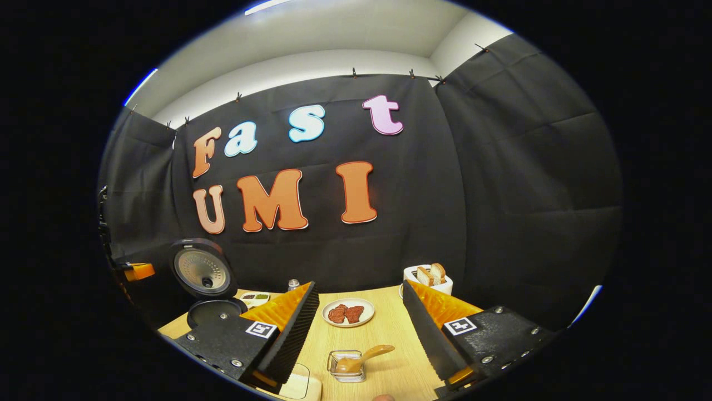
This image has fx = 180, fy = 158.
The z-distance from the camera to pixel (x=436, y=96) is 82.5 cm.
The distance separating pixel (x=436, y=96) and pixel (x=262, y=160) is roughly 108.9 cm.
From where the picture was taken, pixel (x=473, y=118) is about 71.2 cm away.
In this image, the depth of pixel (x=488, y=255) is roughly 67.5 cm.
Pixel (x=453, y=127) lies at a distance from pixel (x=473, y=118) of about 14.5 cm.
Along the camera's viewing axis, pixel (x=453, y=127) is 83.6 cm out.
